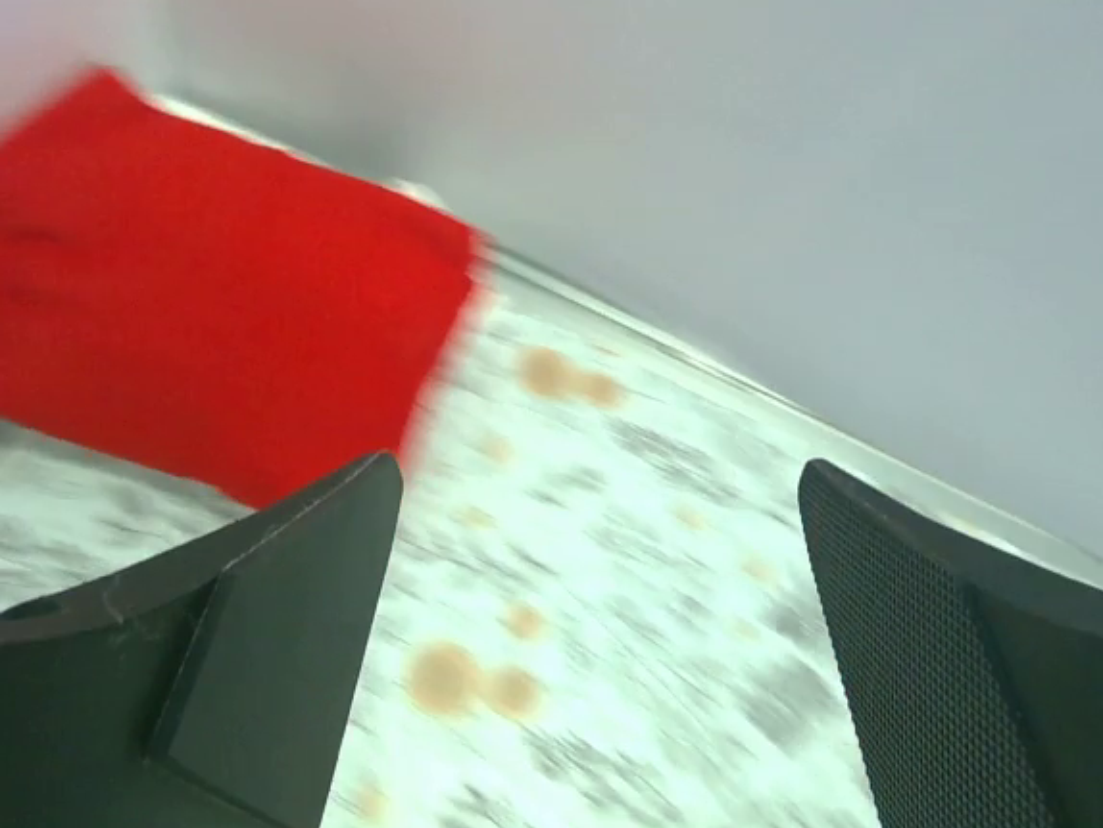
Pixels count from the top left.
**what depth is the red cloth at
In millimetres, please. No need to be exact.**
384

